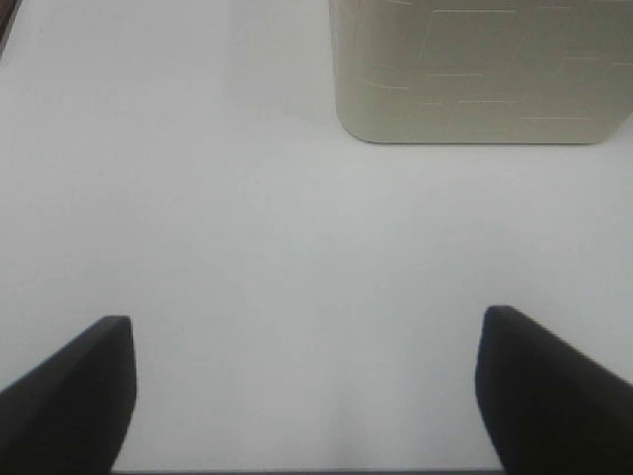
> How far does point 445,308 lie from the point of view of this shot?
roughly 36.5 centimeters
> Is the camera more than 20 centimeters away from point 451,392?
yep
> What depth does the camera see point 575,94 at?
roughly 37.7 centimeters
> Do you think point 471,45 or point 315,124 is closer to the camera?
point 471,45
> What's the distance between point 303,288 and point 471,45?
roughly 17.9 centimeters
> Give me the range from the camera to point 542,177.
roughly 42.1 centimeters
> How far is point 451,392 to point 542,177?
roughly 17.9 centimeters
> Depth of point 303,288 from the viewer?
roughly 36.8 centimeters
